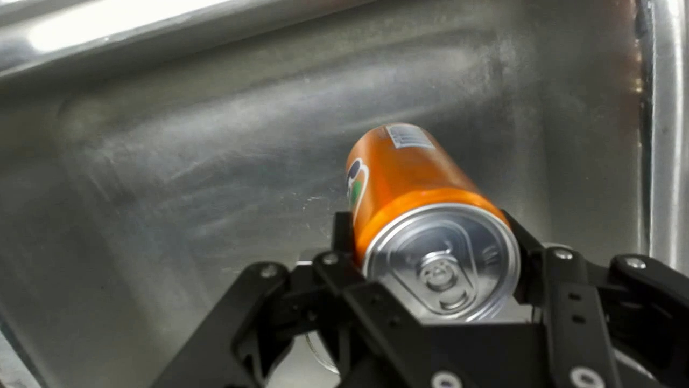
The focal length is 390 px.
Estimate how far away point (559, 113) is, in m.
0.246
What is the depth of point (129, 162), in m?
0.314
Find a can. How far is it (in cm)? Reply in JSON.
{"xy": [436, 247], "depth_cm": 13.6}
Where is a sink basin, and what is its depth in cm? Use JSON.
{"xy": [173, 157], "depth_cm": 31.5}
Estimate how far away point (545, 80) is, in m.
0.252
